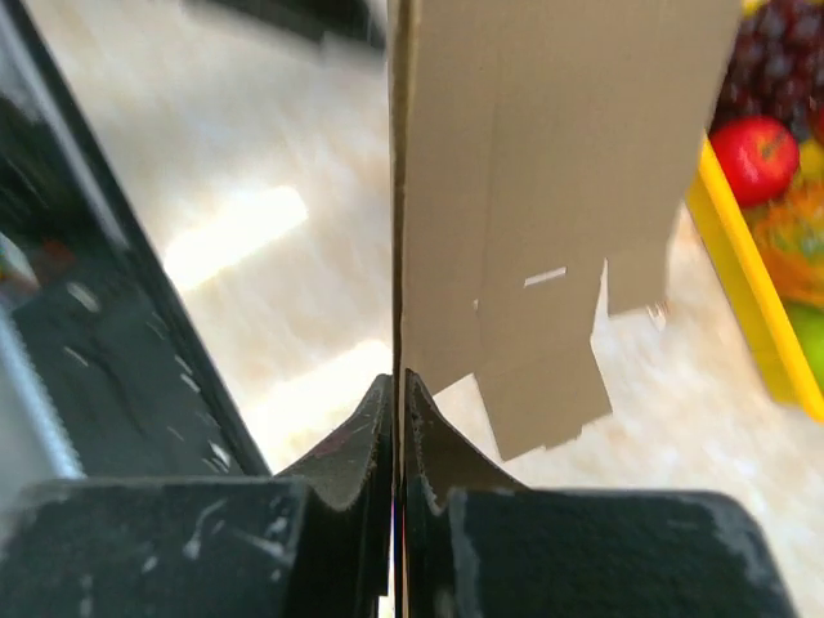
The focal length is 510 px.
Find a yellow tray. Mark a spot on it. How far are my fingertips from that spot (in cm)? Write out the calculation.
Where the fingertips would meet: pixel (399, 381), depth: about 14.9 cm
Yellow tray: pixel (786, 370), depth: about 41.0 cm
Forward = object depth - fingertip depth = 41.0 - 14.9 = 26.1 cm
Right of the fingertips: about 31.1 cm
Down from the fingertips: about 2.7 cm
Total distance = sqrt(forward^2 + right^2 + down^2) = sqrt(26.1^2 + 31.1^2 + 2.7^2) = 40.7 cm
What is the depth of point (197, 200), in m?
0.479
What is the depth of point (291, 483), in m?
0.034
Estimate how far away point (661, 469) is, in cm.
44.9
